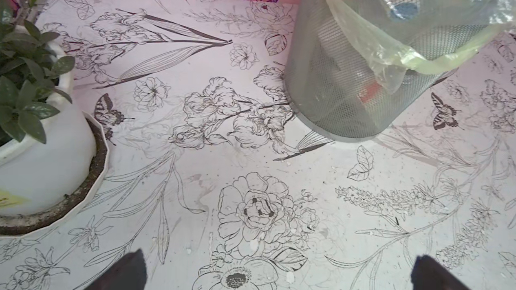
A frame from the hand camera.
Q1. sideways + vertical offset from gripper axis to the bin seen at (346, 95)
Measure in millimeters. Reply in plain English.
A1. Shift 92 mm to the right and 61 mm down.

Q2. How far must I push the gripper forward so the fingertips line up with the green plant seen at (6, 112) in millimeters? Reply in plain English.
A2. I'd say 125 mm.

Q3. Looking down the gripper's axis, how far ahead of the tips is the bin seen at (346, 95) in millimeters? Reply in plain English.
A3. 287 mm along the approach axis.

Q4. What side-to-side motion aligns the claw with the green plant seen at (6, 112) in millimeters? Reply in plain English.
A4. 208 mm to the left, more or less.

